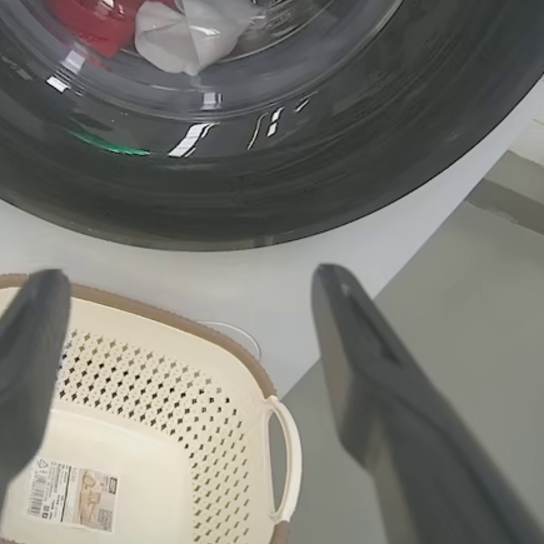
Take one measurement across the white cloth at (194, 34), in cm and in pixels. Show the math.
Physical size ~ 8.8 cm
Edge pixels: (135, 33), (239, 36)
Size in pixels = sqrt((239 - 135)**2 + (36 - 33)**2) = 104 px
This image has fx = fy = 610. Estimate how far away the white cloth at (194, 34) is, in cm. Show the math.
Depth = focal length * physical size / size in pixels = 610 * 8.8 / 104 = 51.6 cm
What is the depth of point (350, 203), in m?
0.452
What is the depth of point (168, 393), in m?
0.628
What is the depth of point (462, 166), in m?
0.496
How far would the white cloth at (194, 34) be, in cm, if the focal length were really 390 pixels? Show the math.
Depth = focal length * physical size / size in pixels = 390 * 8.8 / 104 = 33.0 cm
